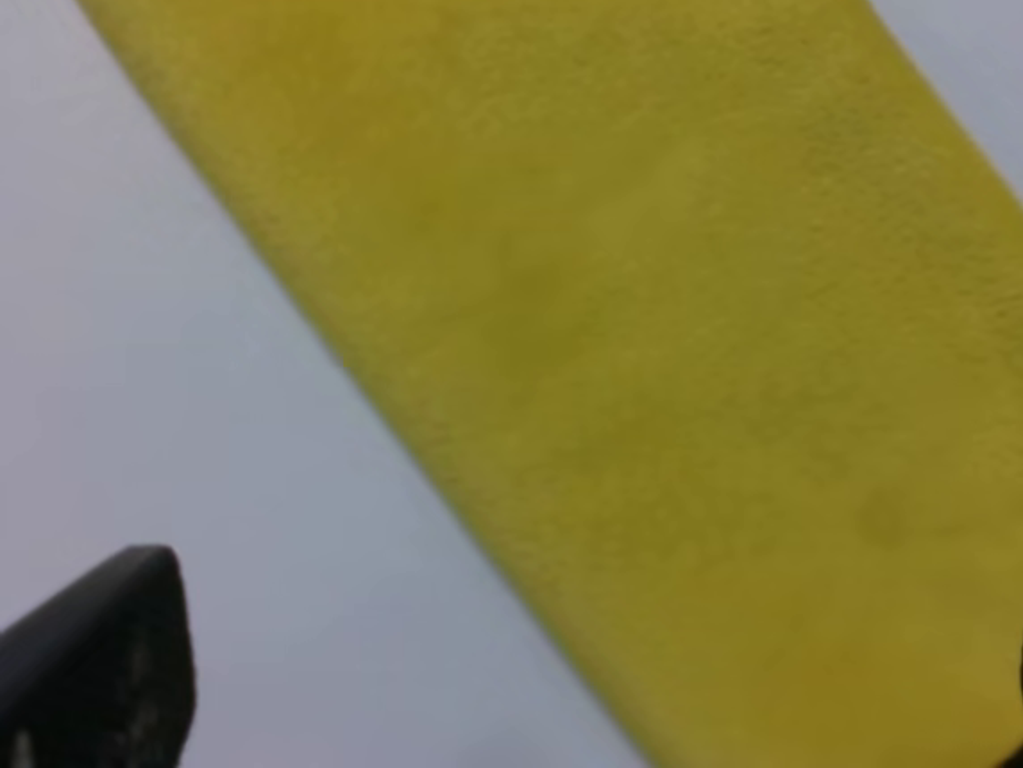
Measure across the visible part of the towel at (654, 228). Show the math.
Real span: about 14.4 cm
Edges: (392, 425), (898, 46)
Span in pixels = sqrt((898 - 392)^2 + (425 - 46)^2) = 632 px
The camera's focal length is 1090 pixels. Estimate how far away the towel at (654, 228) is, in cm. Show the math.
Depth = focal length * real span / span in pixels = 1090 * 14.4 / 632 = 24.8 cm
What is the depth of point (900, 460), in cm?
24.8
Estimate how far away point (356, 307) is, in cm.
24.5
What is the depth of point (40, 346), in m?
0.246
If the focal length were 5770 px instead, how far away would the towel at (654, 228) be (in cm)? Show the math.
Depth = focal length * real span / span in pixels = 5770 * 14.4 / 632 = 131.5 cm
